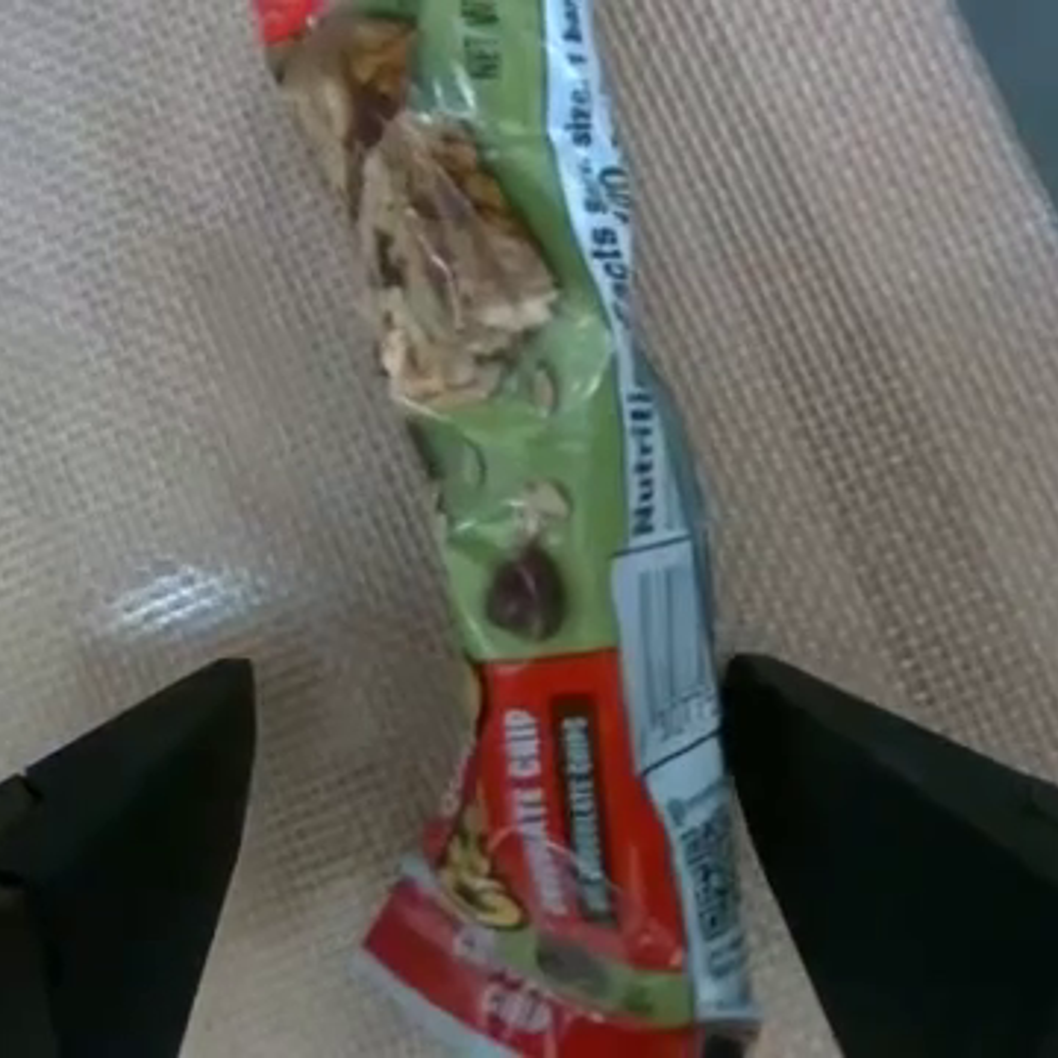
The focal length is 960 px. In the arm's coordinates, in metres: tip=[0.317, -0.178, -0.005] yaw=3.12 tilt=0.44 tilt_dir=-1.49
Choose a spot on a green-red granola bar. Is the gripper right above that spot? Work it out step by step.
Green-red granola bar: pixel (539, 504)
Spot straight below the gripper: (500, 704)
Error right in the picture ≈ 0.004 m
Error up in the picture ≈ 0.019 m
Picture right, in the arm's axes = (cos(yaw), sin(yaw)) = (cos(3.12), sin(3.12)) = (-1.000, 0.022)
Picture up, in the arm's axes = (-sin(yaw), cos(yaw)) = (-0.022, -1.000)
Move = error right × picture right + error up × picture up = 0.004 × (-1.000, 0.022) + 0.019 × (-0.022, -1.000) = (-0.004, -0.019) m
Target = tip + move = (0.317, -0.178) + (-0.004, -0.019) = (0.313, -0.197) m
Length of the move = √((-0.004)² + (-0.019)²) = 0.019 m
Lined up (within 0.02 m)? 0.019 < 0.02, so yes
